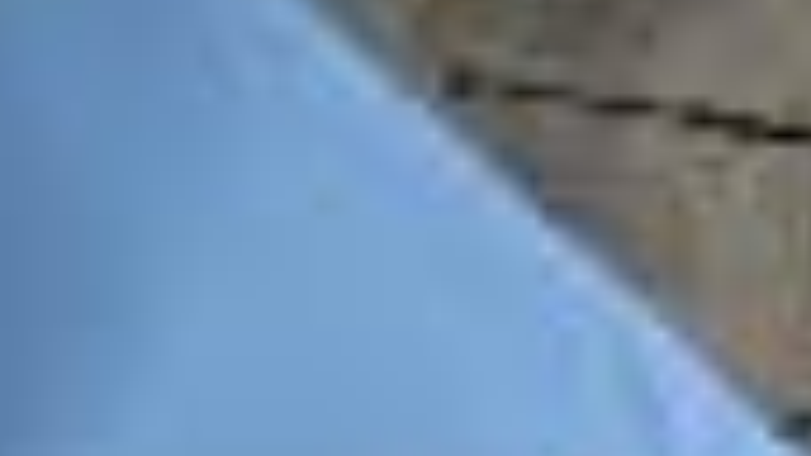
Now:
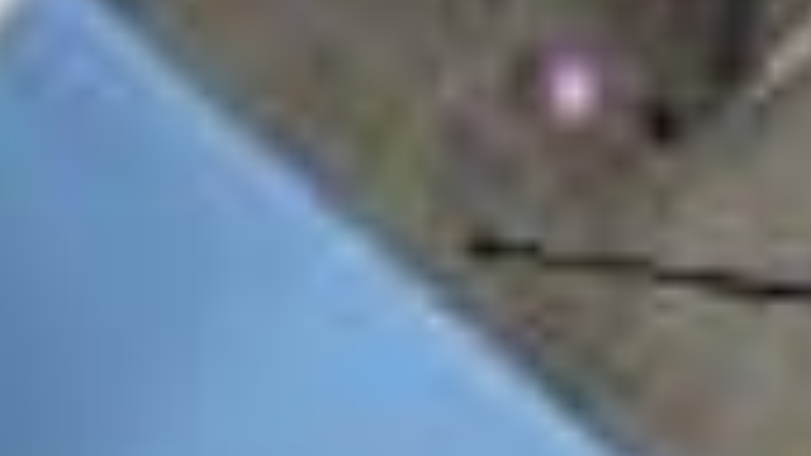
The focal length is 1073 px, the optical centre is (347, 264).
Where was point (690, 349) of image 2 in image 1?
[669, 187]
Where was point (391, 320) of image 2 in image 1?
[391, 136]
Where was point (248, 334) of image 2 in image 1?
[242, 156]
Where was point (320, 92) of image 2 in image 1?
out of view
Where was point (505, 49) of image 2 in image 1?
out of view
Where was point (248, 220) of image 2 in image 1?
[240, 36]
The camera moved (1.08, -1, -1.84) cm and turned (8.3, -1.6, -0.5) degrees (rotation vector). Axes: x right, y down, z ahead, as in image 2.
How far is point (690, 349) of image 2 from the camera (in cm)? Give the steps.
Match in image 1: (669, 187)
Lens distortion: too large to triangulate
Depth by eye ~ 158.7 cm
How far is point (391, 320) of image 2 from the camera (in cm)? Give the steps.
Match in image 1: (391, 136)
Lens distortion: small
Corrected for the turn = (391, 136) rotated by (-8.3, 1.6, 0.5) degrees = (421, 292)
Disparity in x = 421 - 391 = 30 px
Pixels from centre = 421 - 347 = 74 px
Depth = (focal length * move right - pixels from centre * move ahead) / disparity = (1073 * 1.08 - 74 * (-1.84)) / 30 = (1158.84 - (-136.16)) / 30 = 1295 / 30 = 43.2 cm
